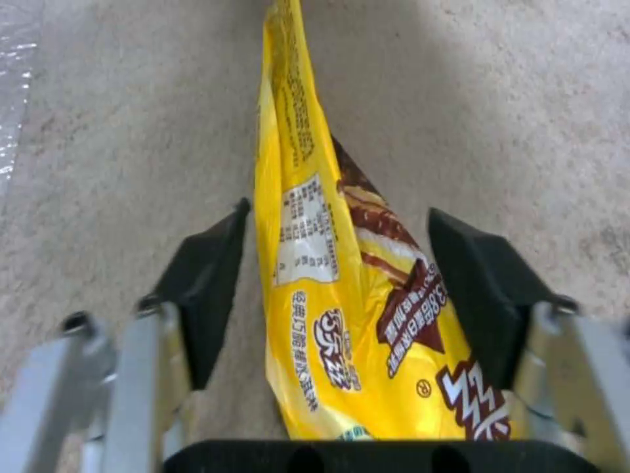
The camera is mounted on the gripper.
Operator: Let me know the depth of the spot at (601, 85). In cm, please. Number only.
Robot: 23.6
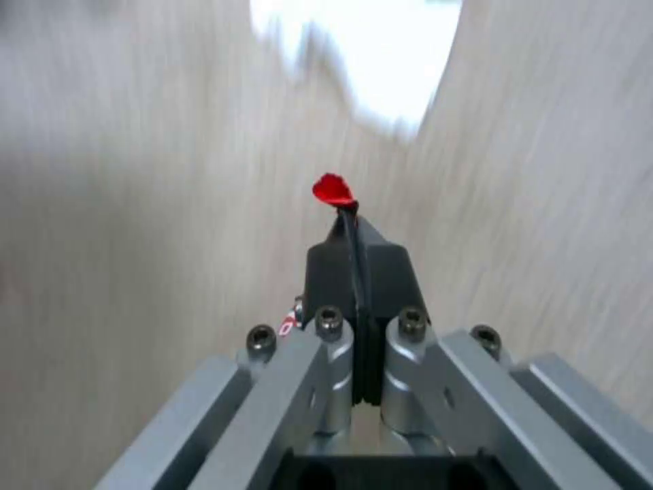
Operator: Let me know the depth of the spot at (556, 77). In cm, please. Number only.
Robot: 24.7
